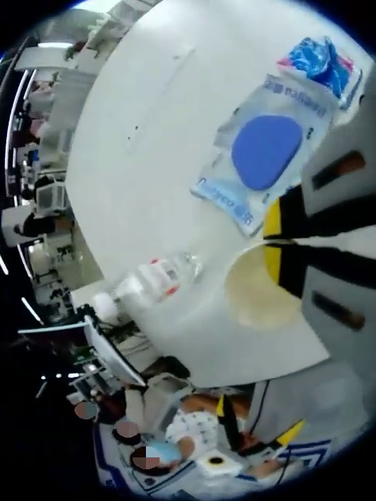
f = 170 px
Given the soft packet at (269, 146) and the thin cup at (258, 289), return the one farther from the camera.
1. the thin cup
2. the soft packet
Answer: 2
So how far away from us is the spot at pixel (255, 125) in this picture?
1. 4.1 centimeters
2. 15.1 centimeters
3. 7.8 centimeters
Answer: 2
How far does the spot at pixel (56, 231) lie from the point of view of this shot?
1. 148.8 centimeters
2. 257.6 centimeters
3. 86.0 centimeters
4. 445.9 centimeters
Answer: 2
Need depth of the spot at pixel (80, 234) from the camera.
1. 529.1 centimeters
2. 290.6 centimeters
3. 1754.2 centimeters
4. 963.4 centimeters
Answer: 2
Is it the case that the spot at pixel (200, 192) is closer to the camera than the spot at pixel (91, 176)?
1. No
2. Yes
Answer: 2
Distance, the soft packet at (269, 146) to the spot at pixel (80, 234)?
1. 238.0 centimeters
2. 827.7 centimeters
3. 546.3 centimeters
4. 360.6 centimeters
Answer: 4
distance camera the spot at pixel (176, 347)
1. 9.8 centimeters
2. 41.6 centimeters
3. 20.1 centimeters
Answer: 2
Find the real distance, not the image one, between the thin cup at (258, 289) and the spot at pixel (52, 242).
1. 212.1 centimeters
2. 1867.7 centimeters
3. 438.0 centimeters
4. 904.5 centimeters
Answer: 3
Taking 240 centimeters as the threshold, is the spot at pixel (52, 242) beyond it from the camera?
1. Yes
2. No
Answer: 1
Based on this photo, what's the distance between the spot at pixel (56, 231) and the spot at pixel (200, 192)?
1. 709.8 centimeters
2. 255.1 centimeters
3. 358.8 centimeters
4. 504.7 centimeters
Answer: 3
